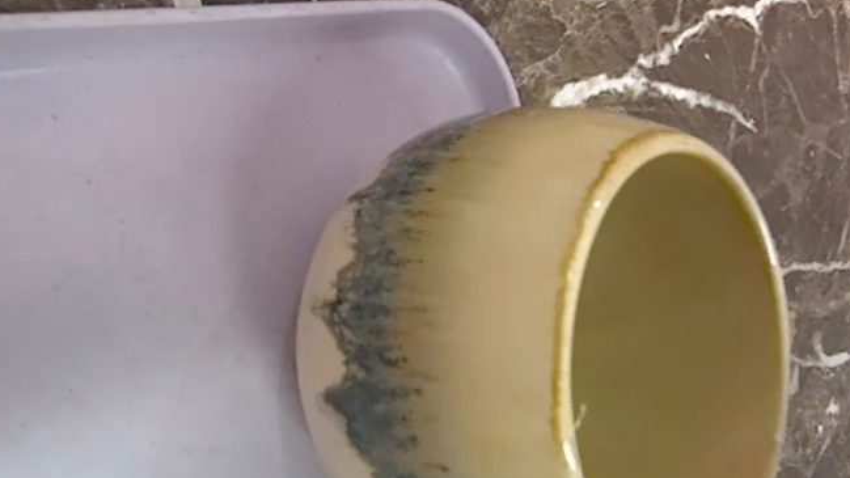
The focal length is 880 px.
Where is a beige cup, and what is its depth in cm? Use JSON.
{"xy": [538, 305], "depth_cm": 15.5}
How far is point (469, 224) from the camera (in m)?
0.17
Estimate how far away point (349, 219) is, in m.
0.19
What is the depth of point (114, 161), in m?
0.19
